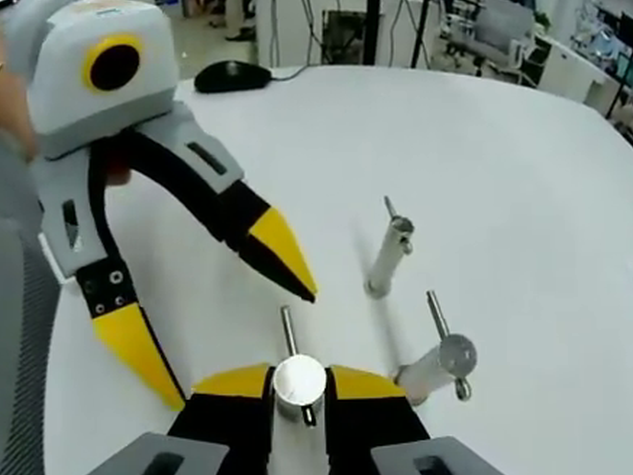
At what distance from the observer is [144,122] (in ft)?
0.435

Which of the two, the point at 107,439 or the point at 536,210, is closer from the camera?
the point at 107,439

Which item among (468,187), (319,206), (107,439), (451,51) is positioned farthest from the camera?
(451,51)

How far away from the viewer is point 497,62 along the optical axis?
72.69 inches

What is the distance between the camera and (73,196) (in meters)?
0.101

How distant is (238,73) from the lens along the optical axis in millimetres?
370

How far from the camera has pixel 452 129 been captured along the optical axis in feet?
1.135

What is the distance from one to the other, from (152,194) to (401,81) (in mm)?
399

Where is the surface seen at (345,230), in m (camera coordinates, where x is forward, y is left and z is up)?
(0.232, -0.022, 0.005)

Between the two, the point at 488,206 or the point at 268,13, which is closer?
the point at 488,206

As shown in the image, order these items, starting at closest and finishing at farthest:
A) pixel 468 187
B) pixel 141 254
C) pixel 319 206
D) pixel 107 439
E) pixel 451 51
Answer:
pixel 107 439
pixel 141 254
pixel 319 206
pixel 468 187
pixel 451 51

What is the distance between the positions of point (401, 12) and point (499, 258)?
192.8cm

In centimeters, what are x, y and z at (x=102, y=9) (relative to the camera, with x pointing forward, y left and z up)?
(7.1, 8.0, 8.9)

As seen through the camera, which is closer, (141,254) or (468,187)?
(141,254)

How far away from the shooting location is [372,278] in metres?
0.190

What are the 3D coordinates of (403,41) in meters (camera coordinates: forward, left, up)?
(1.626, -0.584, 1.250)

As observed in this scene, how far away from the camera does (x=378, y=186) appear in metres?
0.267

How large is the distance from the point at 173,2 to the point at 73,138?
601.6cm

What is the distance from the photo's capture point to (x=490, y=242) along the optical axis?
0.233 m

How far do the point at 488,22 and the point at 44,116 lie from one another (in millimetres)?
2953

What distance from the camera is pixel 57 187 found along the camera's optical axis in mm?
98

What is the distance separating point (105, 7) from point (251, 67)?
1.126 ft

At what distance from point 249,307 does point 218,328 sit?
0.024m
